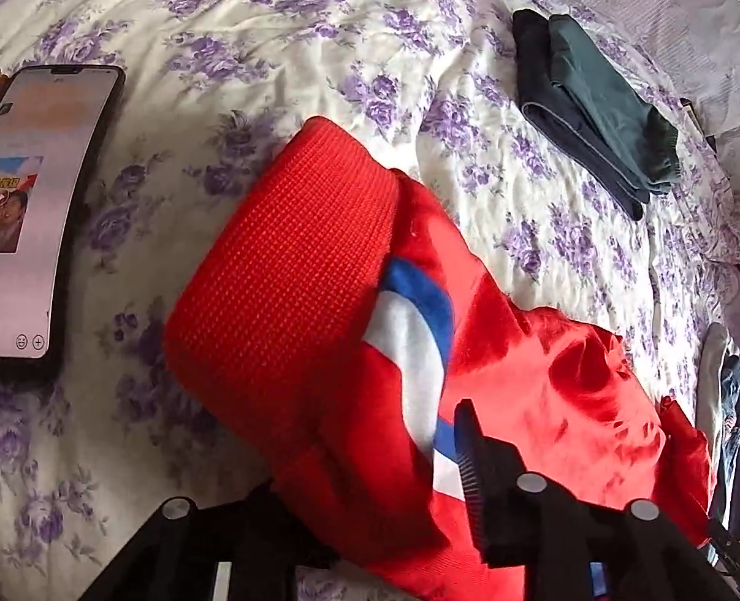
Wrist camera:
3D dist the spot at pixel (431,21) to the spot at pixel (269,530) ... 349 mm.
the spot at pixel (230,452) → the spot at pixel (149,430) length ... 31 mm.
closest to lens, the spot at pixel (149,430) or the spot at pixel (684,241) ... The spot at pixel (149,430).
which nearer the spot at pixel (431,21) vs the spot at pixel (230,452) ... The spot at pixel (230,452).
